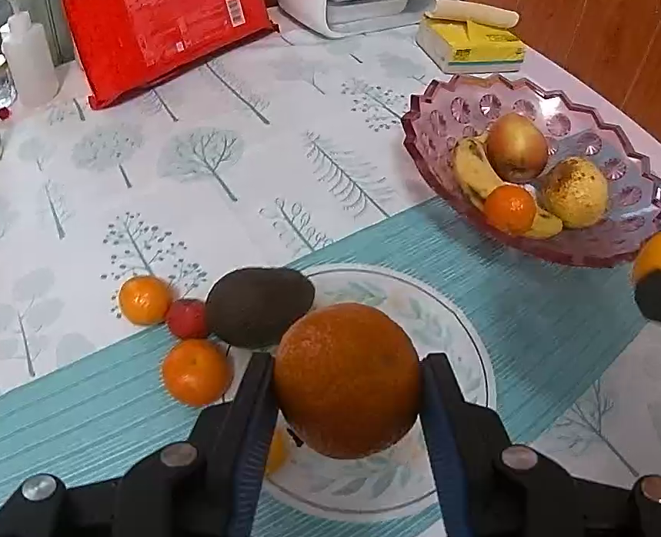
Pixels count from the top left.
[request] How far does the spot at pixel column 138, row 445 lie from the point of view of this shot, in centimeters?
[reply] 29.1cm.
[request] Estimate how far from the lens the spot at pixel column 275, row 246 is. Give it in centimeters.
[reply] 40.5cm.
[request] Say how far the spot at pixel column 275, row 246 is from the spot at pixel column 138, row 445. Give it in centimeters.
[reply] 20.0cm.
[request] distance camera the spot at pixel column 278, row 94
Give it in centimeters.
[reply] 55.0cm.
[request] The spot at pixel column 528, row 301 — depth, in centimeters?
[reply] 38.6cm.
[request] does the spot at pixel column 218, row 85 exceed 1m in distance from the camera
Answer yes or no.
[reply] No.
